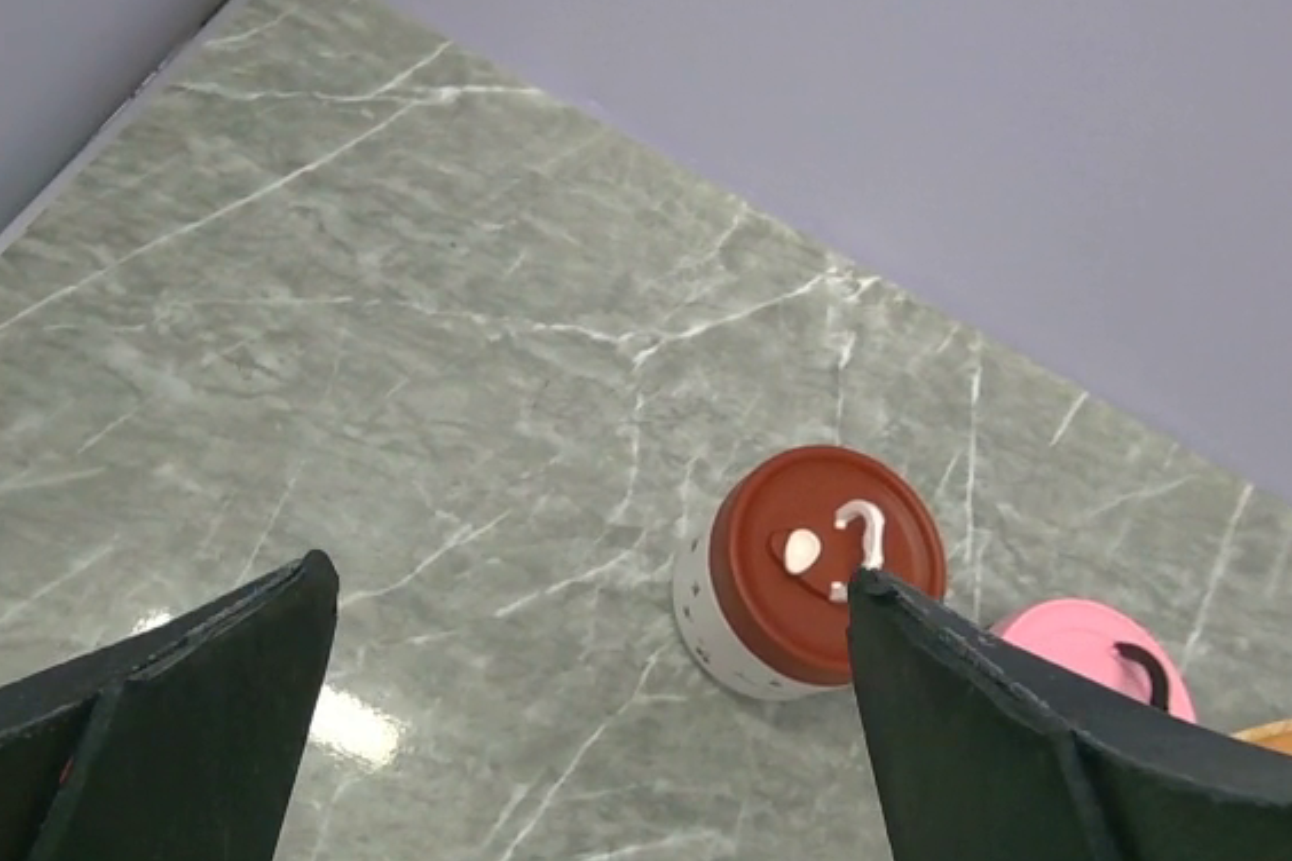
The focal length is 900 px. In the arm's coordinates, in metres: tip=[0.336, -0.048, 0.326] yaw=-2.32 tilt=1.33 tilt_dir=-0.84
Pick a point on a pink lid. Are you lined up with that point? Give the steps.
Pink lid: pixel (1073, 633)
Where the gripper would land if lowered vertically: (395, 776)
Offset right in the picture ≈ 0.330 m
Offset up in the picture ≈ 0.077 m
Picture right, in the arm's axes = (cos(yaw), sin(yaw)) = (cos(-2.32), sin(-2.32)) = (-0.681, -0.732)
Picture up, in the arm's axes = (-sin(yaw), cos(yaw)) = (0.732, -0.681)
Move = offset right × picture right + offset up × picture up = 0.330 × (-0.681, -0.732) + 0.077 × (0.732, -0.681) = (-0.168, -0.294) m
Target = tip + move = (0.336, -0.048) + (-0.168, -0.294) = (0.168, -0.342) m
Length of the move = √((-0.168)² + (-0.294)²) = 0.339 m
Lined up (within 0.02 m)? 0.339 ≥ 0.02, so no
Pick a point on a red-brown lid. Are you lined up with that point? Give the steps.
Red-brown lid: pixel (782, 614)
Where the gripper would land if lowered vertically: (395, 776)
Offset right in the picture ≈ 0.155 m
Offset up in the picture ≈ 0.069 m
Picture right, in the arm's axes = (cos(yaw), sin(yaw)) = (cos(-2.32), sin(-2.32)) = (-0.681, -0.732)
Picture up, in the arm's axes = (-sin(yaw), cos(yaw)) = (0.732, -0.681)
Move = offset right × picture right + offset up × picture up = 0.155 × (-0.681, -0.732) + 0.069 × (0.732, -0.681) = (-0.055, -0.160) m
Target = tip + move = (0.336, -0.048) + (-0.055, -0.160) = (0.281, -0.208) m
Length of the move = √((-0.055)² + (-0.160)²) = 0.169 m
Lined up (within 0.02 m)? 0.169 ≥ 0.02, so no
